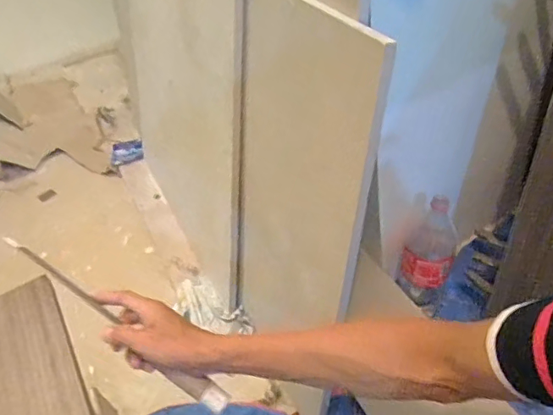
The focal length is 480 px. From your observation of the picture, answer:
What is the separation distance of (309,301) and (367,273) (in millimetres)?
249

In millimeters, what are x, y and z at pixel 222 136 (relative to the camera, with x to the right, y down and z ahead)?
(-94, -127, 862)

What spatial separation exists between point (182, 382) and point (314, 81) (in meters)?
0.38

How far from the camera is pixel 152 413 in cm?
95.6

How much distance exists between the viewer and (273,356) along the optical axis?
506 millimetres

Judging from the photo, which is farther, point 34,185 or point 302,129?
point 34,185

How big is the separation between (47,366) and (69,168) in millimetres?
1236

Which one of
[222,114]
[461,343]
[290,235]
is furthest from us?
[222,114]

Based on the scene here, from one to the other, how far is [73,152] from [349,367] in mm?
1484

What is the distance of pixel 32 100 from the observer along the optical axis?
2.15m

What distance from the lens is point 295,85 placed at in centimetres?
62.3

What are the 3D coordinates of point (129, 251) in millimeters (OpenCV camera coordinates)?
(-378, 112, 1314)

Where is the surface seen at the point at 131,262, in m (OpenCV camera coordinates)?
(-0.365, 0.139, 1.284)

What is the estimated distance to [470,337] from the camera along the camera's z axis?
1.378 ft

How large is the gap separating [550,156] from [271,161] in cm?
43.9

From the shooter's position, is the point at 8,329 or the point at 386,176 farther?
the point at 386,176

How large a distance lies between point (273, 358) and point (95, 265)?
0.93 metres

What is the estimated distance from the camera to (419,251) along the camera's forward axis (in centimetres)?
87.4

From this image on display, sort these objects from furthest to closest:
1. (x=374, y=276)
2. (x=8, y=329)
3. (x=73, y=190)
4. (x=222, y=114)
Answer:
1. (x=73, y=190)
2. (x=374, y=276)
3. (x=222, y=114)
4. (x=8, y=329)

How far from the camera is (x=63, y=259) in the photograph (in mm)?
1357

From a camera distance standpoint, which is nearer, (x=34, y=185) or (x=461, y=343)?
(x=461, y=343)

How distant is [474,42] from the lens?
769 mm

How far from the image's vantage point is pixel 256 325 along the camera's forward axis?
0.97 meters
